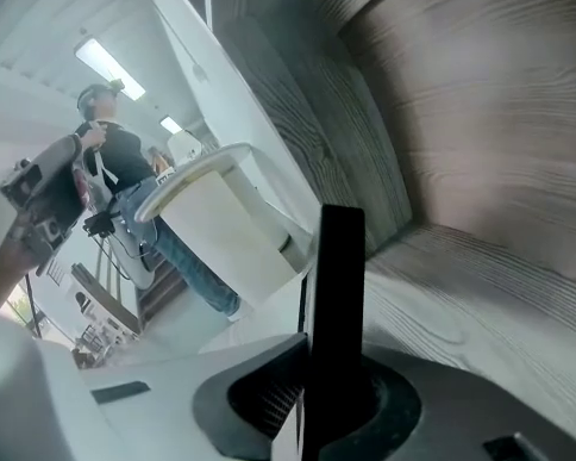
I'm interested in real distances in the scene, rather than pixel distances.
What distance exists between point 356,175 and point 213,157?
23.38 inches

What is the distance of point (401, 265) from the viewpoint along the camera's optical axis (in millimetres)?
197

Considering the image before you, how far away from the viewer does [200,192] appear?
64.1 centimetres

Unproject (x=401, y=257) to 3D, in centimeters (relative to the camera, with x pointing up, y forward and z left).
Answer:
(-3.4, 20.6, -15.0)

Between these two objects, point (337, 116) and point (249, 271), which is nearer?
point (337, 116)

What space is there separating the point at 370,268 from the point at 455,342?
14.0 cm

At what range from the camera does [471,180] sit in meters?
0.129

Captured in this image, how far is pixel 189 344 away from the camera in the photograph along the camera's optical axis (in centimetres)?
127.2

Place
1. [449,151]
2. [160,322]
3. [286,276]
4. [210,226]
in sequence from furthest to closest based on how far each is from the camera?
[160,322] > [286,276] > [210,226] > [449,151]

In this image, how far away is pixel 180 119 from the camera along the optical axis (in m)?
2.925

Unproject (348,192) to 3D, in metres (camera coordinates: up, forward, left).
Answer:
(0.048, 0.210, -0.072)

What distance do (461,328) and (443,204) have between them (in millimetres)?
157

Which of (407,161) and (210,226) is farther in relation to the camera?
(210,226)

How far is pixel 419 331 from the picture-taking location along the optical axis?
122 millimetres

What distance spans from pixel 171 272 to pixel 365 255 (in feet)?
9.152

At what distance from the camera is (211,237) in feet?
2.274

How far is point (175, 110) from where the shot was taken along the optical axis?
274.9 centimetres

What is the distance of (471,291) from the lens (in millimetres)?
114

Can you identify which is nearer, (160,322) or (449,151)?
(449,151)

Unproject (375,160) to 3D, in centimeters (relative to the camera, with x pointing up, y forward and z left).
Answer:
(9.2, 20.5, -10.8)

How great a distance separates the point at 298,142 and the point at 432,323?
0.226m

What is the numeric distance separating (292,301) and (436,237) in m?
0.232

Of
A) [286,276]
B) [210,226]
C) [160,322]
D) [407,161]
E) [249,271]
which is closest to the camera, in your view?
[407,161]
